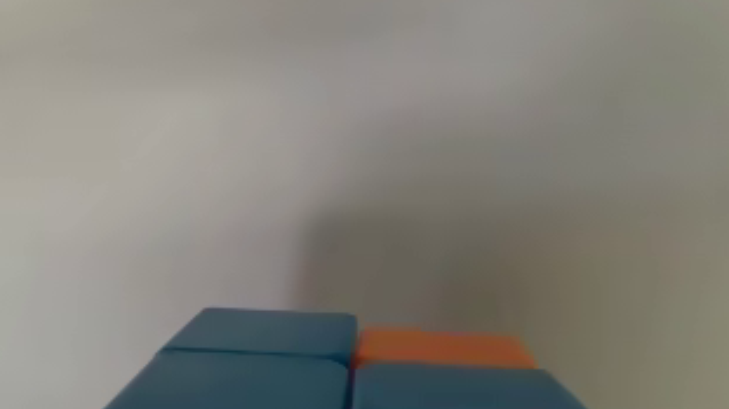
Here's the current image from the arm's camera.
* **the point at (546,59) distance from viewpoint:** 17.0 centimeters
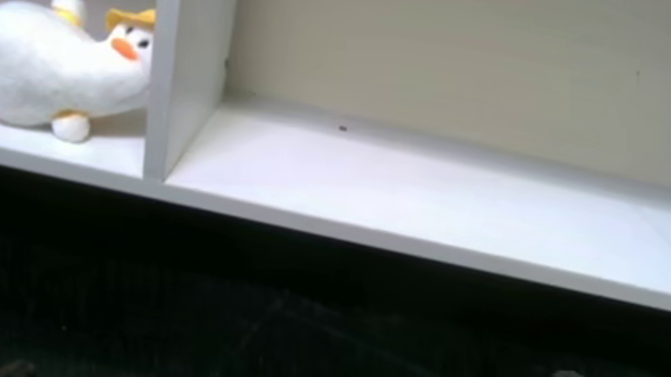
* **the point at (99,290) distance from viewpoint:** 34.1 centimeters
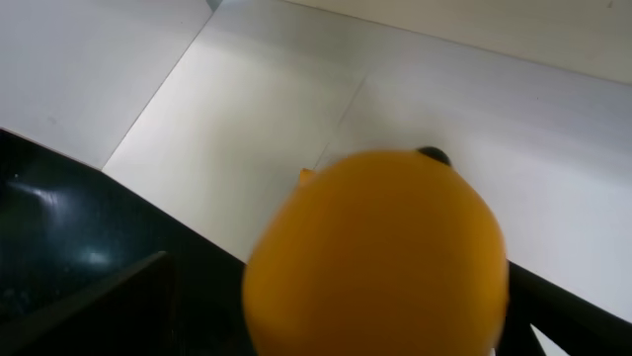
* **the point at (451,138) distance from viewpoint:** 19.4 centimeters
